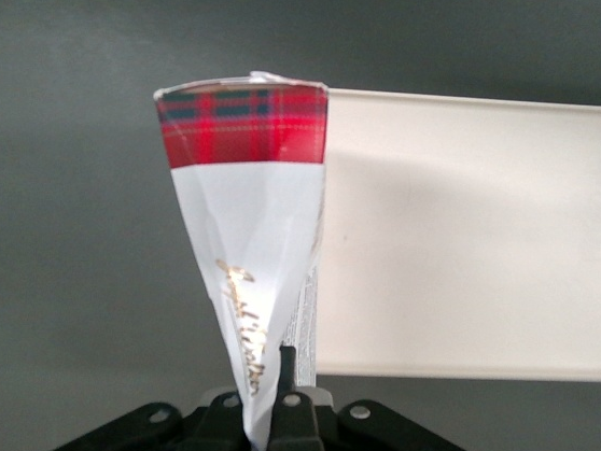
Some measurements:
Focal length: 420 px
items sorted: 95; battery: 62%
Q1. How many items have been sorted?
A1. 95 items

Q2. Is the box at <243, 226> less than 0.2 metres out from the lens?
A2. Yes

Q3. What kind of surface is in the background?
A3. A plain dark grey surface.

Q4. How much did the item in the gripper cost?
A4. Can't tell from the photo.

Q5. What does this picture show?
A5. A black gripper holds a tapering white packet with a red plaid band and gold lettering, over a grey surface with a cream-white rectangular tray on it.

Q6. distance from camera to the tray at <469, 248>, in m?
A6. 0.384 metres

